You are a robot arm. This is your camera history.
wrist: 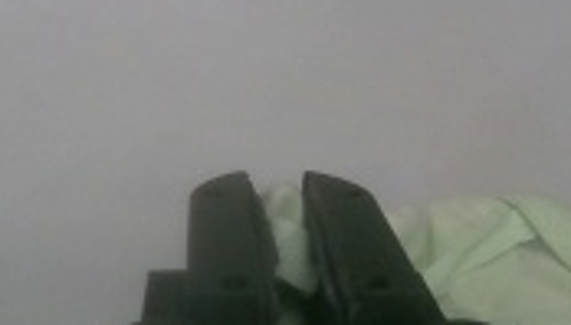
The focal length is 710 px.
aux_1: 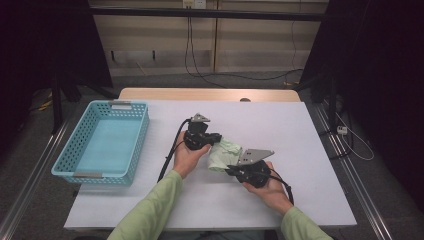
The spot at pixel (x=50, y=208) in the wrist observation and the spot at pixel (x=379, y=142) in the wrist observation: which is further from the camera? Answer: the spot at pixel (x=379, y=142) in the wrist observation
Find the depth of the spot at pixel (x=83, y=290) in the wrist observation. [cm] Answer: 15.4 centimetres
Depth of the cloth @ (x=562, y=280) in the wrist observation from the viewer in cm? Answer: 14.6 centimetres
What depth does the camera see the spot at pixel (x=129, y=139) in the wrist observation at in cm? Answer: 18.5 centimetres
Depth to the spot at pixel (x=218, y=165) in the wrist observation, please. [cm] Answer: 19.0 centimetres
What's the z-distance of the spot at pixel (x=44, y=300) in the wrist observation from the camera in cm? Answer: 15.0 centimetres
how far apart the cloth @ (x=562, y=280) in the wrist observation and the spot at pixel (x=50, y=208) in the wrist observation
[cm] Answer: 11.2 centimetres
